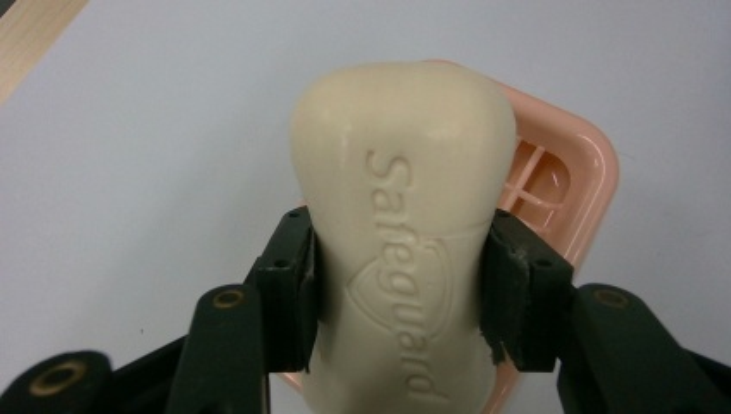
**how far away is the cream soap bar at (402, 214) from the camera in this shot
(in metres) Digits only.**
0.071

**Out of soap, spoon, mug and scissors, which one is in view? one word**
Soap

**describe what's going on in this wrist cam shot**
A black two-jaw gripper is holding a cream bar of soap by its narrower middle. Below it is a pink plastic dish with a slotted bottom, resting on a plain pale surface. A bit of light wood shows in the top left corner.

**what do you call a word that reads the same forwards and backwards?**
It's called a palindrome.

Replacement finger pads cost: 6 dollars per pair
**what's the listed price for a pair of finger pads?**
6 dollars per pair

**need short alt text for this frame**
Gripper holding soap over pink dish

